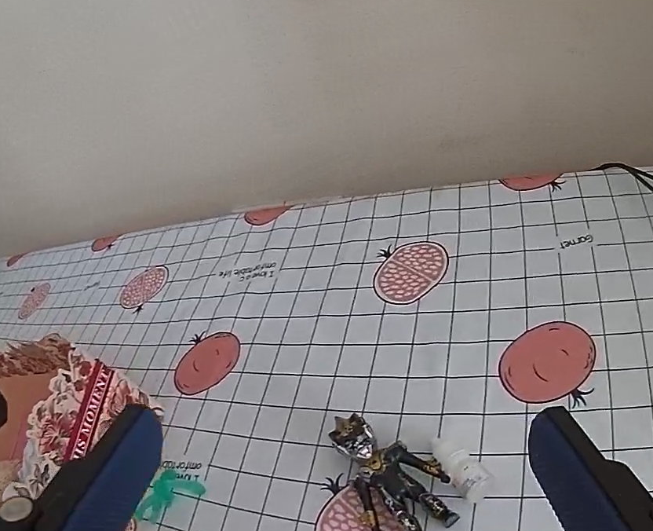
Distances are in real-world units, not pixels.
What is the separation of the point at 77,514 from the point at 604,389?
31.2 cm

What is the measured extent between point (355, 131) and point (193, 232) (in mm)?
234

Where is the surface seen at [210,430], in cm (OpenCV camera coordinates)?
(-9.6, 13.6, 37.7)

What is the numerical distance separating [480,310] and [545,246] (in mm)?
83

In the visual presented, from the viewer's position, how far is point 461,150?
0.507m

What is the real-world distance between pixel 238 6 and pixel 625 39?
385 millimetres

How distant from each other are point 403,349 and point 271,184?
32.8 cm

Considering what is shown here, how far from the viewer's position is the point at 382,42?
1.435 ft

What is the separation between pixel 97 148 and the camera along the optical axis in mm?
639

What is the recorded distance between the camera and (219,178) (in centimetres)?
63.0

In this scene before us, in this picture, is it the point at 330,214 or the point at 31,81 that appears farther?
the point at 31,81

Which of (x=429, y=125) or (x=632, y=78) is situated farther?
(x=429, y=125)

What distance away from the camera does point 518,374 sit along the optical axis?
31.2cm

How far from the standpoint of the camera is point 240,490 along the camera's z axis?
0.329m

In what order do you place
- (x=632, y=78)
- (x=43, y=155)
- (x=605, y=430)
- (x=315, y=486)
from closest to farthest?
1. (x=605, y=430)
2. (x=315, y=486)
3. (x=632, y=78)
4. (x=43, y=155)

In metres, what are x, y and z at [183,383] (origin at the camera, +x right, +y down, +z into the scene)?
(-0.132, 0.108, 0.423)

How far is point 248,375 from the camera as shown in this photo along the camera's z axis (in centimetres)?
40.3

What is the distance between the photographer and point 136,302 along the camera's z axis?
53.8 cm

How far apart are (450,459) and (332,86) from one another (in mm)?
383

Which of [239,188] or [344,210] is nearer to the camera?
[344,210]

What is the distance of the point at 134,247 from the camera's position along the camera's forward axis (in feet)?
2.053

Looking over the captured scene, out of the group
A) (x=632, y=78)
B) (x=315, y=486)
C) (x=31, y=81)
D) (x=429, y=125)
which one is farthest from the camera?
(x=31, y=81)

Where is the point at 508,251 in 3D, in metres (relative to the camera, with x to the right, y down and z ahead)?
(0.153, -0.012, 0.388)
